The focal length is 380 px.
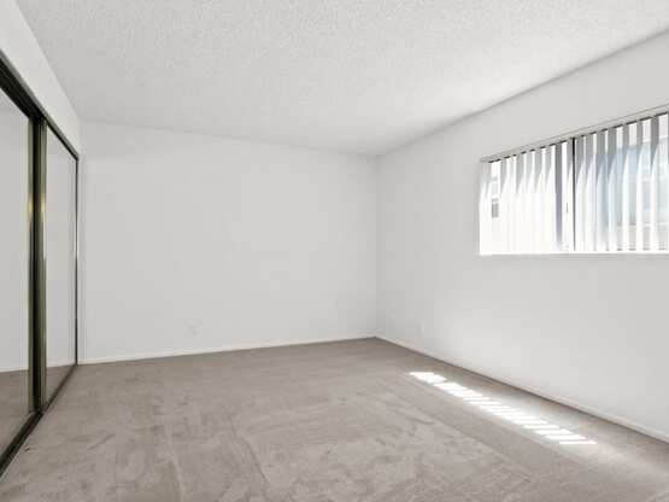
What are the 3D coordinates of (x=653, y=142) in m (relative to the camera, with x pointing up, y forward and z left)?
(0.78, 2.83, -2.30)

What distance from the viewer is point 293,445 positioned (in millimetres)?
2491

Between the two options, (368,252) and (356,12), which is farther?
(368,252)

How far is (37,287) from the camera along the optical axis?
2675 millimetres

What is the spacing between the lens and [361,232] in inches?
237

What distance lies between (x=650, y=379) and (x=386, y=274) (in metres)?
3.42

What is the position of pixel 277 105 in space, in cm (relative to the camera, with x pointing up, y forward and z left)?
(153, 393, 60)

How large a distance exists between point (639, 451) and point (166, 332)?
15.1ft

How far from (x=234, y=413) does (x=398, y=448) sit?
4.32 ft

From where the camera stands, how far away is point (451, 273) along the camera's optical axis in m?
4.55

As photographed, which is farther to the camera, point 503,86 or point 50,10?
point 503,86

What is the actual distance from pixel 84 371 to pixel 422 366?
12.3ft

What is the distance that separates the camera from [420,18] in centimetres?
249

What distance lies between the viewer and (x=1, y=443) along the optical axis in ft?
7.11

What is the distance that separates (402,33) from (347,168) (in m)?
3.28

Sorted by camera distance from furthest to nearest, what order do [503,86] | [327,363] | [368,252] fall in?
[368,252] > [327,363] > [503,86]

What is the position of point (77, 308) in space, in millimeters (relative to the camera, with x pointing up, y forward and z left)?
(-659, 4170, 2955)

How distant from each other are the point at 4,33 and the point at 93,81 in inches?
53.9

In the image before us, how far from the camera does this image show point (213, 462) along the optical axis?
88.9 inches

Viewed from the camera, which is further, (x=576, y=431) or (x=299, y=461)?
(x=576, y=431)

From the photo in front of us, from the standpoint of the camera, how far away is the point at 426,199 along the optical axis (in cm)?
497

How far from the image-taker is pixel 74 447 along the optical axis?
238cm

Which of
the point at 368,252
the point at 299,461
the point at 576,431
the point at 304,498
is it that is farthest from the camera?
the point at 368,252
